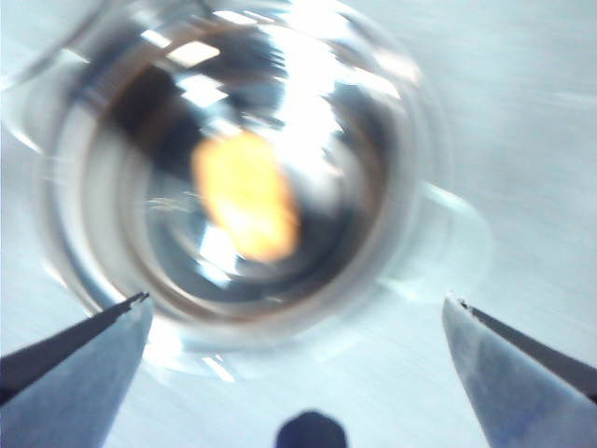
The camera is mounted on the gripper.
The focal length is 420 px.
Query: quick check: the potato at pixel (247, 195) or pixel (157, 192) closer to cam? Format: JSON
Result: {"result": "potato at pixel (247, 195)"}
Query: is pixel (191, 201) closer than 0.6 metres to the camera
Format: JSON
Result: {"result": true}
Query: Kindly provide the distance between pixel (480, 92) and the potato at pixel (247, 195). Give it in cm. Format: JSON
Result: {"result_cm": 26.5}
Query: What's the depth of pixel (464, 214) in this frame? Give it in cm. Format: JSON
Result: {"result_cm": 38.8}
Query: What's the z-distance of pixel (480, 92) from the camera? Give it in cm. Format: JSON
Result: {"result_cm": 40.3}
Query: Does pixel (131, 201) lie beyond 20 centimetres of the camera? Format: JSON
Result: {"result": true}
